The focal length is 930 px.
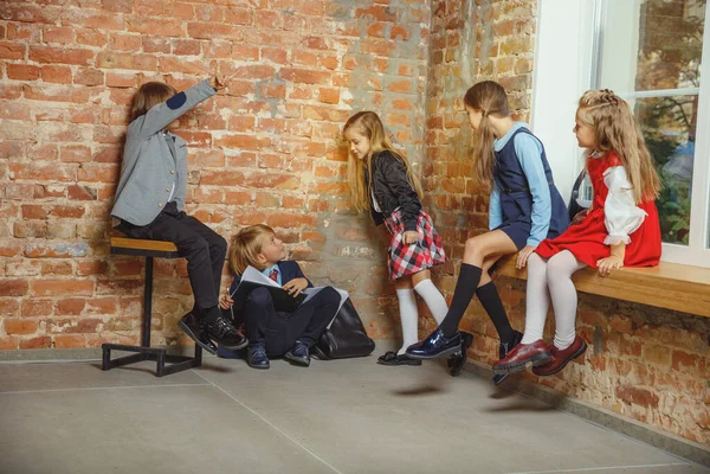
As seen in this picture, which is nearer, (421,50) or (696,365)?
(696,365)

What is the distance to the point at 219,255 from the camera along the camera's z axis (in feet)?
15.4

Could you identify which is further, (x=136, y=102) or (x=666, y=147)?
(x=136, y=102)

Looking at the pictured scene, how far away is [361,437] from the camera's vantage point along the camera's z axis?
359 centimetres

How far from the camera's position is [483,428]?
381 cm

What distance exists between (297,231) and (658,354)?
2273mm

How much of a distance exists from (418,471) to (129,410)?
1.33m

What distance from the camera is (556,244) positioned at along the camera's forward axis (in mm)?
3834

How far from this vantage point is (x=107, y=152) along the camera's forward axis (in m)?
4.85

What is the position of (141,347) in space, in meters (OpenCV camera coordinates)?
(-1.06, 0.55, 4.61)

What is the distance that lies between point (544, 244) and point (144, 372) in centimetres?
206

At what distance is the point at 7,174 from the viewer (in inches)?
184

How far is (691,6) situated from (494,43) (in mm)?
1151

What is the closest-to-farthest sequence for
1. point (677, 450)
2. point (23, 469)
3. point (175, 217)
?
point (23, 469) → point (677, 450) → point (175, 217)

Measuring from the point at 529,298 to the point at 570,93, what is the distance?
1.14m

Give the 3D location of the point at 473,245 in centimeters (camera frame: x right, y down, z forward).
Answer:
(52, 4, 406)

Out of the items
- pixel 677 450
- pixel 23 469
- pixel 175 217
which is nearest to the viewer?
pixel 23 469

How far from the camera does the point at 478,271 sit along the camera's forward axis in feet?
13.3

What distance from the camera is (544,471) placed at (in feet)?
10.7

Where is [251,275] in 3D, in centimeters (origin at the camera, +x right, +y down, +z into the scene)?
(-55, 20, 490)

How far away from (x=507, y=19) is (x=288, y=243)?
1.72 meters

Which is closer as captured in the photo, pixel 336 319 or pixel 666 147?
pixel 666 147

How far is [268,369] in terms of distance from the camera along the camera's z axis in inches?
190
